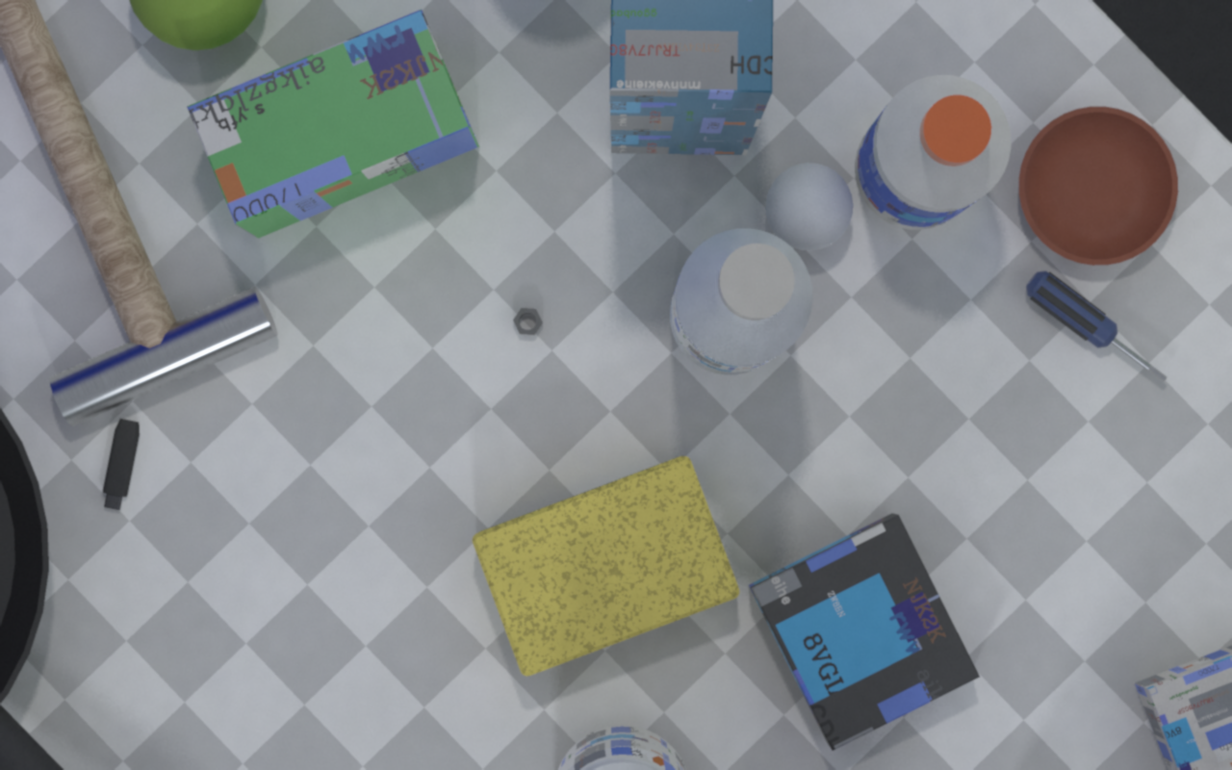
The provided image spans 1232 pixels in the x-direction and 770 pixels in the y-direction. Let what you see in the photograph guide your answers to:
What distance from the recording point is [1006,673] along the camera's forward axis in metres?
1.160

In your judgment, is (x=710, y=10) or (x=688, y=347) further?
(x=688, y=347)

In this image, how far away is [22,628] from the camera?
3.701 feet

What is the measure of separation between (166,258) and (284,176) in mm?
104

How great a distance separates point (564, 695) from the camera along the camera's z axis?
116.0cm

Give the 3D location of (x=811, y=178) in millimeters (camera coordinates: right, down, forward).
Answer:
(95, -100, 1128)

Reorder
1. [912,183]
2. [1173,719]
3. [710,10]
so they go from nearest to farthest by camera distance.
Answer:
[710,10]
[912,183]
[1173,719]

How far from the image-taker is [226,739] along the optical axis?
1.160 meters

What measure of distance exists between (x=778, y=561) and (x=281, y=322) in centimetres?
27.5

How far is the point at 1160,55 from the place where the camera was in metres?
2.078

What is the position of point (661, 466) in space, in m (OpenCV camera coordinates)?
(0.022, 0.039, 1.127)

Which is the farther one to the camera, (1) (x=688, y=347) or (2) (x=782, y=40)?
(2) (x=782, y=40)

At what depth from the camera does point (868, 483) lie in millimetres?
1163

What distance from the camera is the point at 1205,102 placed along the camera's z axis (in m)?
2.076

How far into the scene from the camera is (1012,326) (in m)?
1.165

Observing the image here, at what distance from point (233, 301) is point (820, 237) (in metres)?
0.288

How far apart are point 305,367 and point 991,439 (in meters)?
0.344

